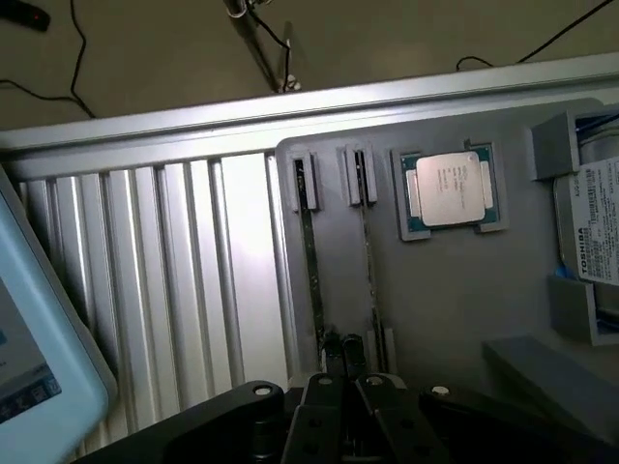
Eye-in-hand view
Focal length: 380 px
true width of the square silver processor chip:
3.9 centimeters
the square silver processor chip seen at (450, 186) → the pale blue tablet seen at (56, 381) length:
26.5 centimeters
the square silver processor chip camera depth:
22.6 centimeters
